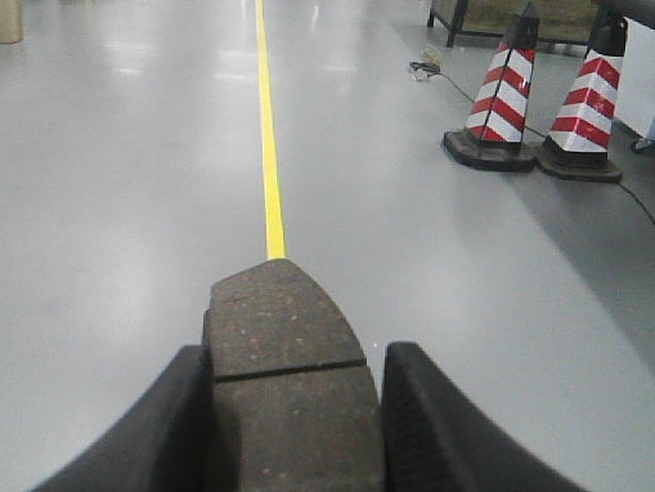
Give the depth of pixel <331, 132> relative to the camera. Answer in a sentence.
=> Pixel <331, 132> sits about 2.93 meters away.
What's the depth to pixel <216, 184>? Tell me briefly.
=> 2.32 meters from the camera.
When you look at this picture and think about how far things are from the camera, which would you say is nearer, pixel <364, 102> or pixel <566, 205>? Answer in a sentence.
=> That's pixel <566, 205>.
